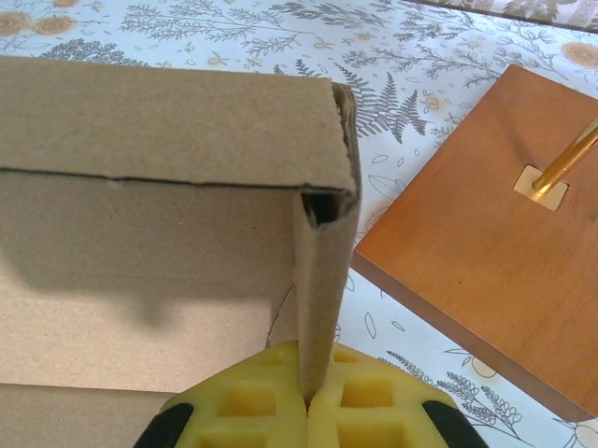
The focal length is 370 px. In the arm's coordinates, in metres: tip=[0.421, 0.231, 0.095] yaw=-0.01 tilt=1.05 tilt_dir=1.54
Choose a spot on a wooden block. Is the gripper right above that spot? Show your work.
Wooden block: at (497, 268)
Spot straight below the gripper: (306, 362)
Gap right in the picture ≈ 0.097 m
Gap up in the picture ≈ 0.058 m
Picture right, in the arm's axes = (cos(yaw), sin(yaw)) = (cos(-0.01), sin(-0.01)) = (1.000, -0.010)
Picture up, in the arm's axes = (-sin(yaw), cos(yaw)) = (0.010, 1.000)
Move = gap right * picture right + gap up * picture up = 0.097 * (1.000, -0.010) + 0.058 * (0.010, 1.000) = (0.098, 0.057) m
Target = tip + move = (0.421, 0.231) + (0.098, 0.057) = (0.519, 0.288) m
Length of the move = sqrt(0.098^2 + 0.057^2) = 0.113 m
Lined up (within 0.02 m)? 0.113 >= 0.02, so no
